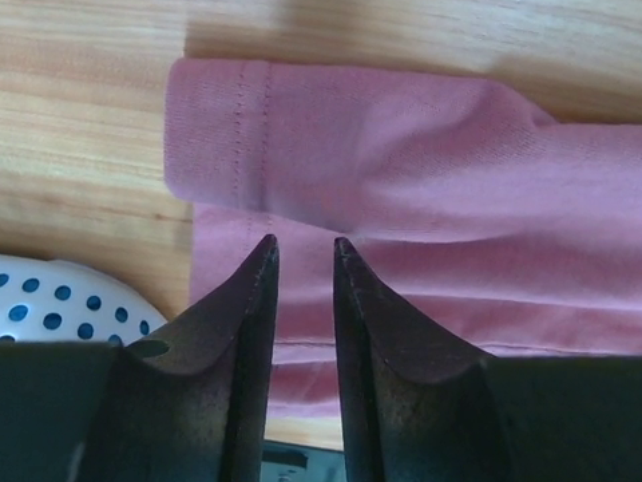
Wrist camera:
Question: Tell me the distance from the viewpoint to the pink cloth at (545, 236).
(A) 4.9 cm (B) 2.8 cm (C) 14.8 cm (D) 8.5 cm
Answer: (C) 14.8 cm

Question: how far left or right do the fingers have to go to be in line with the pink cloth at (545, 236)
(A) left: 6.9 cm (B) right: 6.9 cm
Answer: (B) right: 6.9 cm

